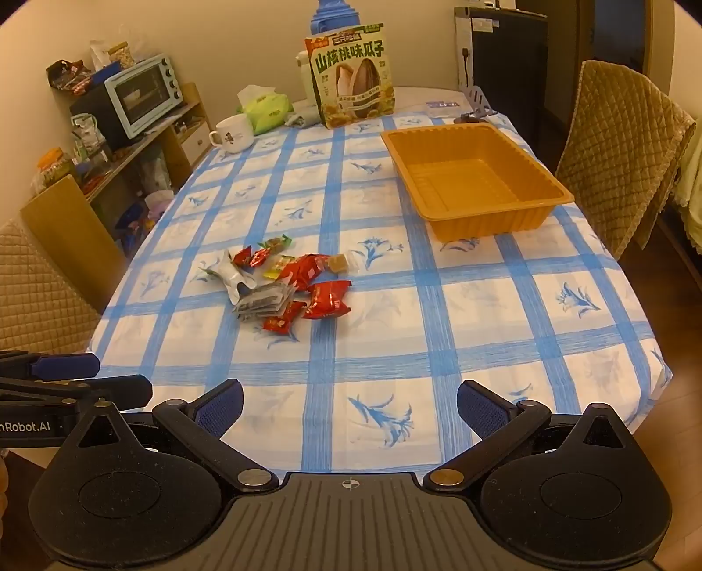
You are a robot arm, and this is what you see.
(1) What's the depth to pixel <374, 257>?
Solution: 42.0 cm
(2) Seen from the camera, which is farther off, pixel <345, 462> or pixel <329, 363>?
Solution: pixel <329, 363>
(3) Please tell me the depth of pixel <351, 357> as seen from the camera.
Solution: 33.4 cm
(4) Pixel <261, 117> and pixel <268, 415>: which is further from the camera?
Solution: pixel <261, 117>
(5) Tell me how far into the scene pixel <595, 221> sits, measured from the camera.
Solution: 80.6 cm
